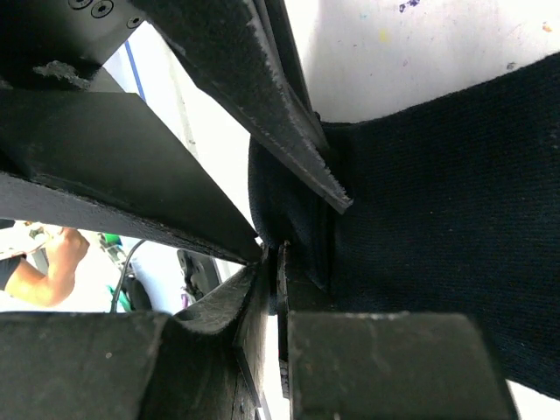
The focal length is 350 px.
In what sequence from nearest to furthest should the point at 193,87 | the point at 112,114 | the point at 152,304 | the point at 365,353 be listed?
the point at 365,353, the point at 112,114, the point at 193,87, the point at 152,304

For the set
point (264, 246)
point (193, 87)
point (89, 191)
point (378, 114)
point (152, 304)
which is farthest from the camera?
point (152, 304)

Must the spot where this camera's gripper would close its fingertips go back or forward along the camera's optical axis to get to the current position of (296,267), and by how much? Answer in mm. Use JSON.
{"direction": "back", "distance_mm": 36}

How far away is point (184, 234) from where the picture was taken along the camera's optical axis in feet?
0.296

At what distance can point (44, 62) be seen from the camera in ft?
0.284

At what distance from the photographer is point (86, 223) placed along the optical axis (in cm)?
7.8

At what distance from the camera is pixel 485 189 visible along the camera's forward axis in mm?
88

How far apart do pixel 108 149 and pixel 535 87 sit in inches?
3.89

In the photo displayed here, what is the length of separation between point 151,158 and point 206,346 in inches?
2.38

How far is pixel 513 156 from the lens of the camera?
0.081 meters

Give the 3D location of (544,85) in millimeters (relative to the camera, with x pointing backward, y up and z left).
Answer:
(-74, 27, -56)

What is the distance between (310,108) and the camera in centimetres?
10.4

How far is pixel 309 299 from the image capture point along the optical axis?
0.281 ft

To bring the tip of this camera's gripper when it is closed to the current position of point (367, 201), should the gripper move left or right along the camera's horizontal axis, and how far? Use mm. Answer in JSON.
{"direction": "right", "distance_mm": 33}

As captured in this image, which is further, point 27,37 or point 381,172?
point 381,172

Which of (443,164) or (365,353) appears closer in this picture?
(365,353)

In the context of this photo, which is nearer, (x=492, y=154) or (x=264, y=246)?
(x=492, y=154)

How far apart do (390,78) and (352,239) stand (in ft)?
0.187

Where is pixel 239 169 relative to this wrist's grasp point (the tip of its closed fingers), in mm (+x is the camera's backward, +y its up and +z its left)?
(-59, 42, 24)

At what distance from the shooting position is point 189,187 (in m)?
0.102

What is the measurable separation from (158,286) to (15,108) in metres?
0.534

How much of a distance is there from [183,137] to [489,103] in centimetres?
22.3

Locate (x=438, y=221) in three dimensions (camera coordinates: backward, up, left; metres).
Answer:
(-0.100, -0.004, -0.044)

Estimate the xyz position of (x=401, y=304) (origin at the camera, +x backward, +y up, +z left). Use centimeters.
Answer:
(-11.9, -3.3, -4.0)

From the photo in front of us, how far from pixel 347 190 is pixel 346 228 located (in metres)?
0.016

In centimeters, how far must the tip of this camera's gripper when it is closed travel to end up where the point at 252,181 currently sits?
3.1

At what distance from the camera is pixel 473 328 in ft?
0.108
